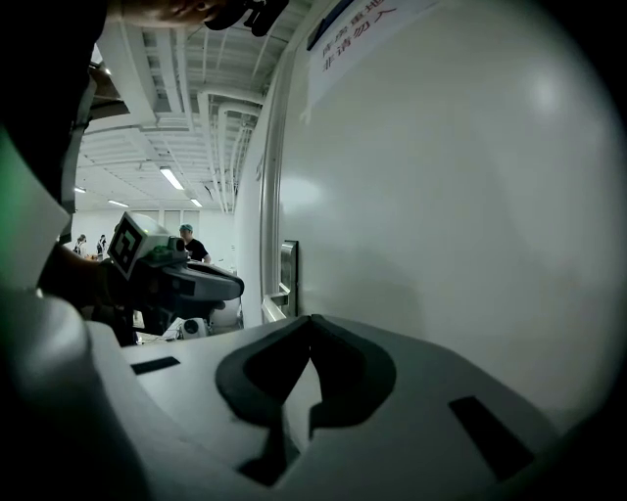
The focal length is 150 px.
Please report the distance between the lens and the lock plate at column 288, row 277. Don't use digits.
three hundred nine millimetres
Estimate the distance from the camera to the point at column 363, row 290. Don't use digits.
one hundred fifty-three millimetres
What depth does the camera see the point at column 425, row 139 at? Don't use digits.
eighty-six millimetres
